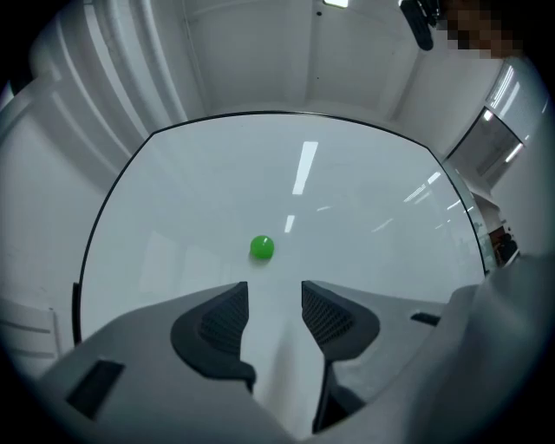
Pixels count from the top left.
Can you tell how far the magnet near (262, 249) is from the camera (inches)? 6.5 in
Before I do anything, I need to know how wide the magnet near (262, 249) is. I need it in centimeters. 2.9 cm
